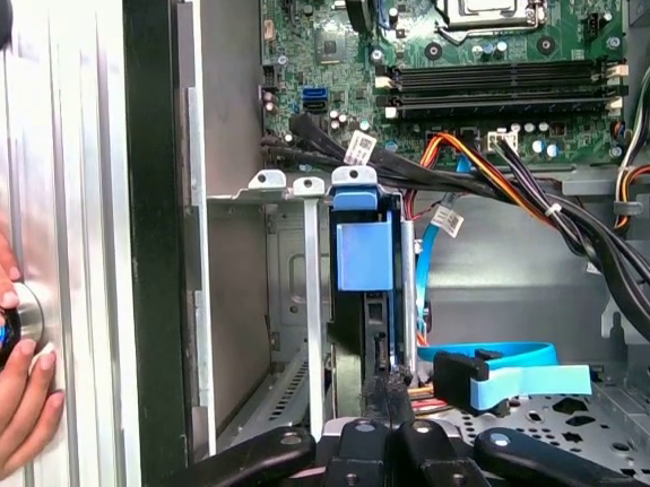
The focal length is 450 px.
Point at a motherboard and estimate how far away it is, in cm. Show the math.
Location: (400, 43)
Edges: (262, 54), (624, 54)
Span in pixels = 624 - 262 = 362 px
Actual span ≈ 24.5 cm
Distance from the camera = focal length × actual span / span in pixels = 450 × 24.5 / 362 = 30.5 cm
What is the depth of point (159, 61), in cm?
16.0
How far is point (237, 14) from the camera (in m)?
0.273
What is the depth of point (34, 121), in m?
0.351
